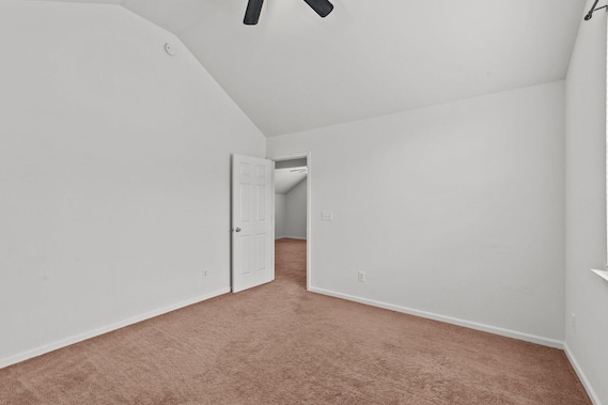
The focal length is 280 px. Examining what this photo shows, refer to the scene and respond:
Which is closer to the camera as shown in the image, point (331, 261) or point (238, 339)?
point (238, 339)

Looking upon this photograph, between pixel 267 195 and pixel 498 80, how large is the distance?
127 inches

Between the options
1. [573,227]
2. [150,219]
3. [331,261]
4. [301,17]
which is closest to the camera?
[573,227]

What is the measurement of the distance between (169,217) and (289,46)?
2.35 m

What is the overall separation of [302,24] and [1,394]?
12.2 ft

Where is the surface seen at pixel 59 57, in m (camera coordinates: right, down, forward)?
(-2.19, -1.30, 2.55)

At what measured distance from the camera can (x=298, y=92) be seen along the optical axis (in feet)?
11.6

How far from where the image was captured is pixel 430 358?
7.56 feet

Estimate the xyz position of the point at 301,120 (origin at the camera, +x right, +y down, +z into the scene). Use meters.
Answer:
(-0.03, -1.16, 4.00)

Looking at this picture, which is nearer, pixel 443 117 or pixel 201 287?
pixel 443 117

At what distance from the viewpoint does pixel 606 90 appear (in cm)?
162

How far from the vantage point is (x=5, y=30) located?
89.6 inches

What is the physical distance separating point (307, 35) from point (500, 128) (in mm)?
2092

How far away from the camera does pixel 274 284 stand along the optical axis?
14.4 ft

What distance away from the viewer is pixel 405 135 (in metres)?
3.31

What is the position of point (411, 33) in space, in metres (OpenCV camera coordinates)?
(0.95, -1.48, 2.50)

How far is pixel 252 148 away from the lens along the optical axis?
4435 mm

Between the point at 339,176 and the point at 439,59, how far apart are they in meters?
1.74

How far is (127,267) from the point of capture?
2990 mm

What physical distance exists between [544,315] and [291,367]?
2305mm

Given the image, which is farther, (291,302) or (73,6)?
(291,302)

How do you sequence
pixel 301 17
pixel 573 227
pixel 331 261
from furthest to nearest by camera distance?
1. pixel 331 261
2. pixel 301 17
3. pixel 573 227

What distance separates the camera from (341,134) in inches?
151
